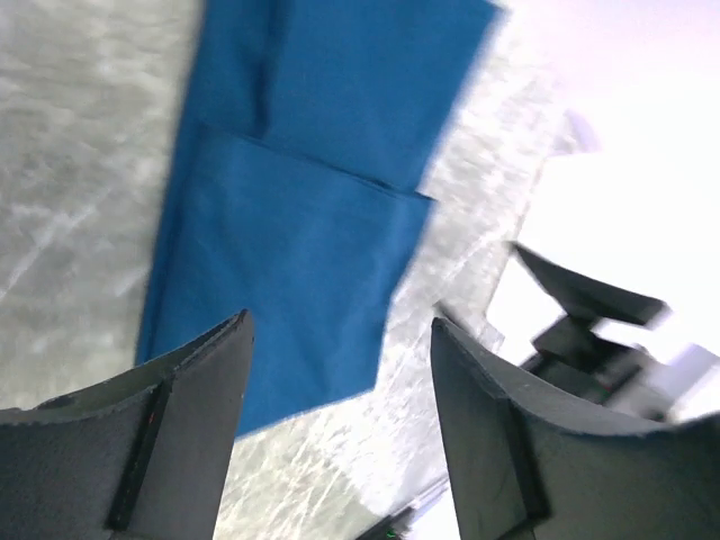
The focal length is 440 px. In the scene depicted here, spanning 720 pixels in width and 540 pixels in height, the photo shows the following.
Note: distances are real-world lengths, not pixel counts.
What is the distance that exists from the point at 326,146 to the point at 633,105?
1.665 ft

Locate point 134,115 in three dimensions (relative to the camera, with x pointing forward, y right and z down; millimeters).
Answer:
(210, -108, -76)

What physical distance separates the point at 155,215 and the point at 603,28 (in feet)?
1.55

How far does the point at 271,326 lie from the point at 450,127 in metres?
0.27

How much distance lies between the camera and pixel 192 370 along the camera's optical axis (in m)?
0.10

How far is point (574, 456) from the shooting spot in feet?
0.17

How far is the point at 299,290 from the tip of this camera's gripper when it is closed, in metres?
0.20

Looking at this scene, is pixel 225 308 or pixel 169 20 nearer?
pixel 169 20

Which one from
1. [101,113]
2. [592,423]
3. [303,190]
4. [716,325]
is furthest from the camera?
[716,325]

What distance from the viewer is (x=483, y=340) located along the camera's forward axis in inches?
30.65

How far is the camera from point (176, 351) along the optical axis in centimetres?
10.7

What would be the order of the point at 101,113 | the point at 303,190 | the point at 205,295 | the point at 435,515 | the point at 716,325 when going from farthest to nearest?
the point at 435,515
the point at 716,325
the point at 303,190
the point at 205,295
the point at 101,113

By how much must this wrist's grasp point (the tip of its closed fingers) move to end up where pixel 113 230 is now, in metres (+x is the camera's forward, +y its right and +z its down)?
(0.071, -0.118, -0.039)

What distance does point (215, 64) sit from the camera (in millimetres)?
230

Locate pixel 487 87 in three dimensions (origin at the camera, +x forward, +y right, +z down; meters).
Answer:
(0.469, 0.139, -0.199)

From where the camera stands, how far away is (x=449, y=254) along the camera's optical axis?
54.4 cm

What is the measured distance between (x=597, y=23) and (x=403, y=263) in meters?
0.32

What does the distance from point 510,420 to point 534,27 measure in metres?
0.55

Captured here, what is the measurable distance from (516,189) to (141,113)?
1.807 feet

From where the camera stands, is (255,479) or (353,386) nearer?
(255,479)

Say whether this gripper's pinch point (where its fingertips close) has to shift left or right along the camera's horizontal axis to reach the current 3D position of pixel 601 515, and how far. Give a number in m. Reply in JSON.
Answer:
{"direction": "right", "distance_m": 0.034}

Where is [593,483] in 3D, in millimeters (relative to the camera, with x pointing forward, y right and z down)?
(52, 28, 25)

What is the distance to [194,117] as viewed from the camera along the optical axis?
23.1 centimetres

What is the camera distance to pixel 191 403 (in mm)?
96

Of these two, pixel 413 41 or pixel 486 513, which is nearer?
pixel 486 513

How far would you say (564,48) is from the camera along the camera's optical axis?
51.6cm

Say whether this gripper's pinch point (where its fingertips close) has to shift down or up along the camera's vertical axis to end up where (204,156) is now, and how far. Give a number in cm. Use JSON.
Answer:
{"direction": "up", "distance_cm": 8.2}
